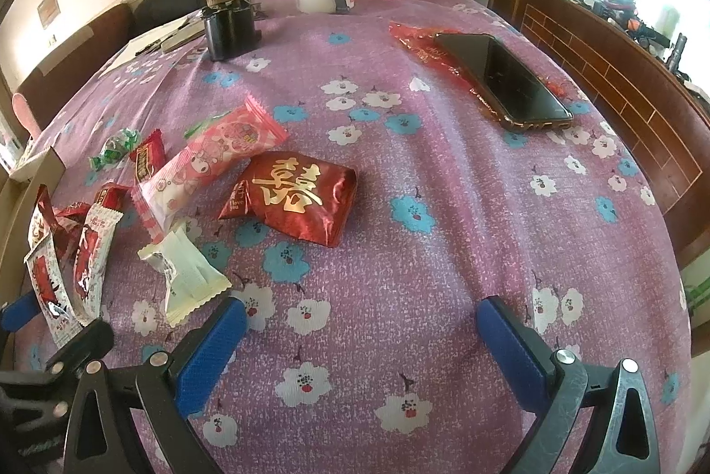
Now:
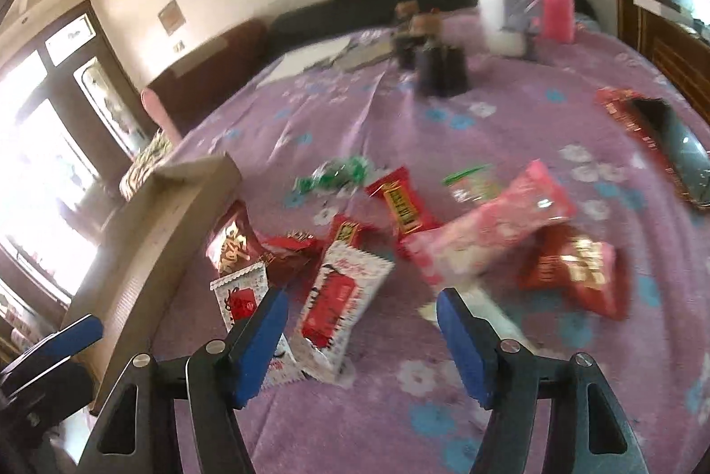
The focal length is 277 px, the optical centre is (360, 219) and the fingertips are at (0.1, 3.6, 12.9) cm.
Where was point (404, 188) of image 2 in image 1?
[152, 147]
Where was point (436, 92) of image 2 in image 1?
[223, 56]
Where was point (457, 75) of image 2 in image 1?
[244, 36]
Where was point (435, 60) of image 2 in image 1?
[223, 25]
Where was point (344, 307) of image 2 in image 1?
[90, 257]
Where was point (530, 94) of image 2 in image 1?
[315, 41]
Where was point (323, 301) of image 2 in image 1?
[81, 255]
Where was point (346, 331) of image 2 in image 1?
[95, 279]
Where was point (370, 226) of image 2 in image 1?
[125, 187]
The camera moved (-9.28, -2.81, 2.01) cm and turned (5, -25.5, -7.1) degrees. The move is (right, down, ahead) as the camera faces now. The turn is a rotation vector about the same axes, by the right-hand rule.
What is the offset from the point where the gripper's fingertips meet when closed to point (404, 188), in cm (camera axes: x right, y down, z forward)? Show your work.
Match in image 1: (152, 147)
Lens distortion: too large to triangulate
Estimated depth ~ 18.3 cm
Right of the camera = (x - centre x) * depth / focal length = (404 - 360) * 18.3 / 277 = 2.9 cm
Down from the camera = (y - centre y) * depth / focal length = (188 - 219) * 18.3 / 277 = -2.0 cm
From the fingertips = (right, down, depth) - fingertips = (2.9, -2.0, 18.3) - (0.1, 3.6, 12.9) = (2.8, -5.6, 5.4) cm
Would closing now pinch that exact spot? no
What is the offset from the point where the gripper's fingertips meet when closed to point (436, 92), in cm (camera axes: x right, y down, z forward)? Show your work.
Match in image 1: (223, 56)
Lens distortion: too large to triangulate
Estimated depth ~ 26.7 cm
Right of the camera ~ 8.2 cm
Down from the camera ~ -13.6 cm
From the fingertips = (right, down, depth) - fingertips = (8.2, -13.6, 26.7) - (0.1, 3.6, 12.9) = (8.1, -17.2, 13.8) cm
Would closing now pinch that exact spot? no
